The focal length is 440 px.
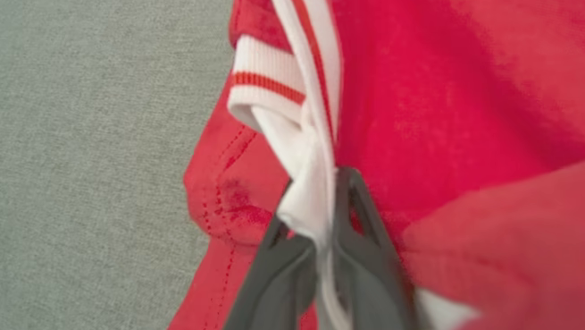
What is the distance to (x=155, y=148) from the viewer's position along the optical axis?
193 millimetres

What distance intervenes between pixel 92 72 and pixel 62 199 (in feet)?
0.23

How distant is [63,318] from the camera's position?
18.9 centimetres

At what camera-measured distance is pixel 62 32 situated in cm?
26.4

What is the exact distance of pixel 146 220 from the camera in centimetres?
18.2

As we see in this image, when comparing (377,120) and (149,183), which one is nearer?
(377,120)

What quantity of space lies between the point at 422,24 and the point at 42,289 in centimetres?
19.2

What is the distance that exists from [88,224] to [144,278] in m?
0.04

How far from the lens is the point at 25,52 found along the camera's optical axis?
27.4 centimetres

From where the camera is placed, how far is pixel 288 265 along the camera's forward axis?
7.7cm

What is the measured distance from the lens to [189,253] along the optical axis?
0.547 ft

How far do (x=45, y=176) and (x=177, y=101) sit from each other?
0.08 m

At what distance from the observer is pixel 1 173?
9.48 inches

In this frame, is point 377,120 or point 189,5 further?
point 189,5

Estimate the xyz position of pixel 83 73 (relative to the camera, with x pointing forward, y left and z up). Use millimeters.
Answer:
(237, 112, 49)

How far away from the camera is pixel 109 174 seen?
20.0 centimetres

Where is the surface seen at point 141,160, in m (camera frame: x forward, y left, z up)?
(0.194, 0.066, 0.002)

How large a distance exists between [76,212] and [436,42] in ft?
0.56

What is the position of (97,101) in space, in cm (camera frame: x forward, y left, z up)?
(22.3, 9.8, 3.2)

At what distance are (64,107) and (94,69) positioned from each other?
2.5 cm
